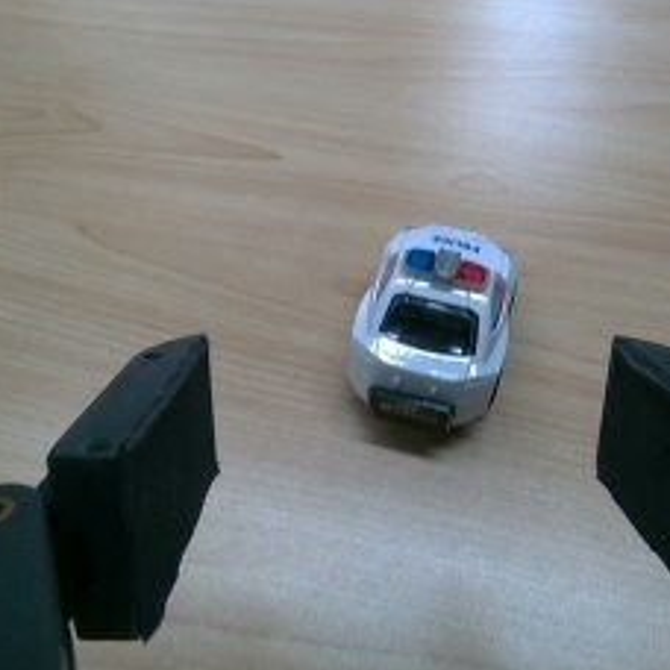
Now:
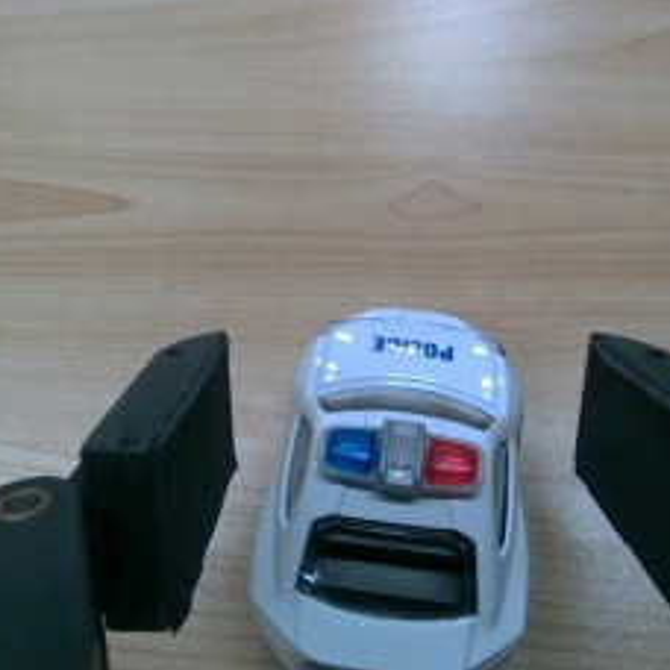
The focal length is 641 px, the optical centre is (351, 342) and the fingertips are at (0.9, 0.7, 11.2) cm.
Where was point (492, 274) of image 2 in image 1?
[510, 228]
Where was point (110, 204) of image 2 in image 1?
[268, 155]
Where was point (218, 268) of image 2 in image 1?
[334, 201]
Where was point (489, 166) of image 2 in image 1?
[518, 167]
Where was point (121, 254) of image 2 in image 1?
[273, 184]
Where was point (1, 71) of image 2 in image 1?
[200, 69]
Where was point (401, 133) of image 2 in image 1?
[462, 141]
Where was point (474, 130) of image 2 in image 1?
[512, 146]
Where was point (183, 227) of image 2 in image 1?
[314, 175]
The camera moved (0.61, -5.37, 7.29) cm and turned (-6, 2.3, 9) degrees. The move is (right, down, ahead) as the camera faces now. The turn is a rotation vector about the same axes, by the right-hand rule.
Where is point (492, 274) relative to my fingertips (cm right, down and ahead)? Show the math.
Match in image 1: (510, 228)
Lens distortion: small
Without the rotation = (510, 228) rotated by (6, -2.3, -9) degrees = (461, 137)
Parallax in y = 137 − 274 = -137 px
Pixels from centre = 137 − 342 = -205 px
Depth = (focal length × move down − pixels from centre × move ahead) / parallax = (641 × (-5.37) − (-205) × 7.29) / (-137) = (-3442.17 − (-1494.45)) / (-137) = -1947.72 / (-137) = 14.2 cm
Right of the camera = (x − centre x) × depth / focal length = (492 − 351) × 14.2 / 641 = 3.1 cm
Down from the camera = (y − centre y) × depth / focal length = (274 − 342) × 14.2 / 641 = -1.5 cm
Offset = (right, down, depth) − fingertips = (3.1, -1.5, 14.2) − (0.9, 0.7, 11.2) = (2.2, -2.2, 3.0) cm
Between the fingers? no
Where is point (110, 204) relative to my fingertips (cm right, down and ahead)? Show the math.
Match in image 1: (268, 155)
Lens distortion: small
Without the rotation = (268, 155) rotated by (6, -2.3, -9) degrees = (203, 97)
Parallax in y = 97 − 204 = -107 px
Pixels from centre = 97 − 342 = -245 px
Depth = (focal length × move down − pixels from centre × move ahead) / parallax = (641 × (-5.37) − (-245) × 7.29) / (-107) = (-3442.17 − (-1786.05)) / (-107) = -1656.12 / (-107) = 15.5 cm
Right of the camera = (x − centre x) × depth / focal length = (110 − 351) × 15.5 / 641 = -5.8 cm
Down from the camera = (y − centre y) × depth / focal length = (204 − 342) × 15.5 / 641 = -3.3 cm
Offset = (right, down, depth) − fingertips = (-5.8, -3.3, 15.5) − (0.9, 0.7, 11.2) = (-6.7, -4.0, 4.3) cm
Between the fingers? no
